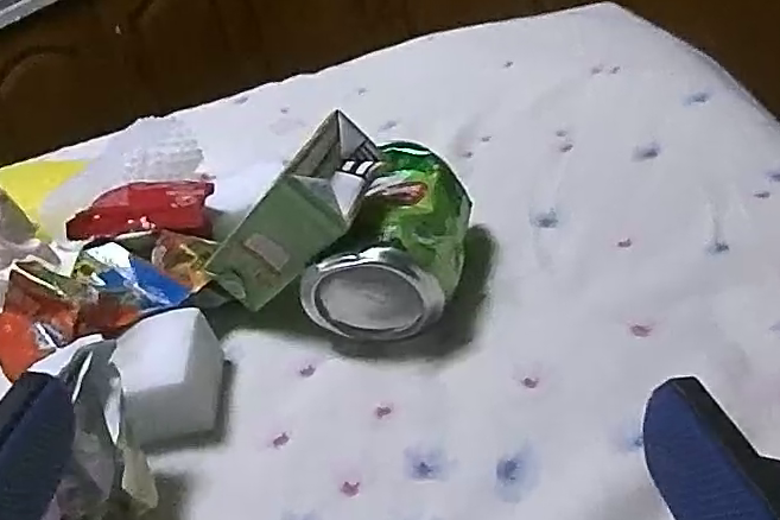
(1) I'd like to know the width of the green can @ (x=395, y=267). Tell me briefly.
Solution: A gripper closing on the green can @ (x=395, y=267) needs an opening of about 5 centimeters.
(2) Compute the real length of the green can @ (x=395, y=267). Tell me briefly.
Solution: The estimate for the length of the green can @ (x=395, y=267) is 8 centimeters.
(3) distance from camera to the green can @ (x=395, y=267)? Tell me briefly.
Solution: In this image, the depth of the green can @ (x=395, y=267) is roughly 27 centimeters.
